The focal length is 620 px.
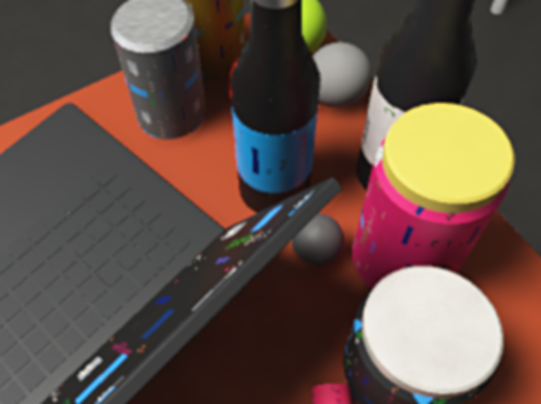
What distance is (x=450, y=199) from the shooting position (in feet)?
1.184

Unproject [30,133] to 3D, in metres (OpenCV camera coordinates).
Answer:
(-0.225, -0.064, 0.553)

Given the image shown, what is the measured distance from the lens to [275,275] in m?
0.498

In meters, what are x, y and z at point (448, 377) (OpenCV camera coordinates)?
(0.096, 0.096, 0.365)

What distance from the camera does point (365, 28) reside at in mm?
1576

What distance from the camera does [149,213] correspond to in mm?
510

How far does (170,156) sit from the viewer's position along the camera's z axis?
1.820 ft

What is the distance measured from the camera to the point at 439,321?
1.248 ft

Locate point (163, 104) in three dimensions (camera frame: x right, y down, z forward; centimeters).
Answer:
(-9.1, -8.3, 51.5)

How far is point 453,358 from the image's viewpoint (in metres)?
0.370

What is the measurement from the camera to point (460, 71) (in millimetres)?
407

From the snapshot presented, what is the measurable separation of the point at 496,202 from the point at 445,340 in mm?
85

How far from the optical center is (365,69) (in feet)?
1.786
